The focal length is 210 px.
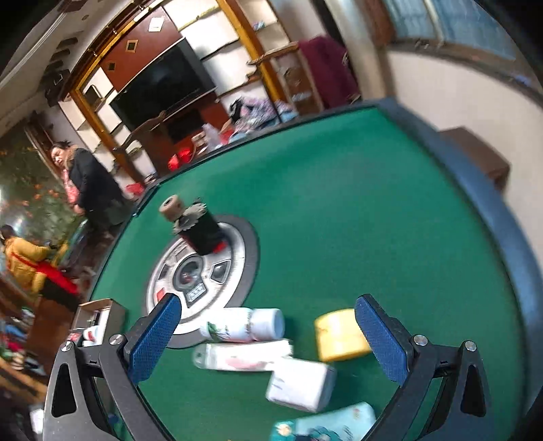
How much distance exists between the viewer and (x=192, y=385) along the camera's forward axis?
17.4 cm

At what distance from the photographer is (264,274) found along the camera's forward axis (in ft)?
0.777

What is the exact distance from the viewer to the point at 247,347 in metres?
0.170

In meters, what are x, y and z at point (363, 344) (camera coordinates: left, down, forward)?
(-0.064, 0.074, 0.115)

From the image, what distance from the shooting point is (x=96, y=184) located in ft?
3.637

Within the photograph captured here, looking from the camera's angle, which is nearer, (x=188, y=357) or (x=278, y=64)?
(x=188, y=357)

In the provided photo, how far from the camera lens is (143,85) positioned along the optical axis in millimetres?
1498

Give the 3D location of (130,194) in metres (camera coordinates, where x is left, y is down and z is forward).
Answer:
(1.912, -0.556, 2.400)

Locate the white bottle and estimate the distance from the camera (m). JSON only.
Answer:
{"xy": [244, 326], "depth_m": 0.169}

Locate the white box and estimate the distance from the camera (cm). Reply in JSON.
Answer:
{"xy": [299, 387], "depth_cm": 10.5}

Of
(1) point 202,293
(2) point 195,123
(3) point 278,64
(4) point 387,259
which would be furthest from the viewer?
(2) point 195,123

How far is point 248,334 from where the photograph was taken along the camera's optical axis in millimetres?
167

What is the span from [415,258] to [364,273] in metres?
0.056

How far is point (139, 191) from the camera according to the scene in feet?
7.692

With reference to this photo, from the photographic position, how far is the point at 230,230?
312mm

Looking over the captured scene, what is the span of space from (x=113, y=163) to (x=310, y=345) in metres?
3.337

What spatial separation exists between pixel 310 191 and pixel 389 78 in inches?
72.83

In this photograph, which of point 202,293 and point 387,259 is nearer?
point 387,259

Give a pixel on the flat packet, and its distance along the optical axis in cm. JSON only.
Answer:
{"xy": [241, 356], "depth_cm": 16.8}

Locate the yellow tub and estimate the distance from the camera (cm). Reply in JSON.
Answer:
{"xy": [339, 336], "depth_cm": 12.5}

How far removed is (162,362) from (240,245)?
196mm

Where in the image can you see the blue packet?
[326, 424]
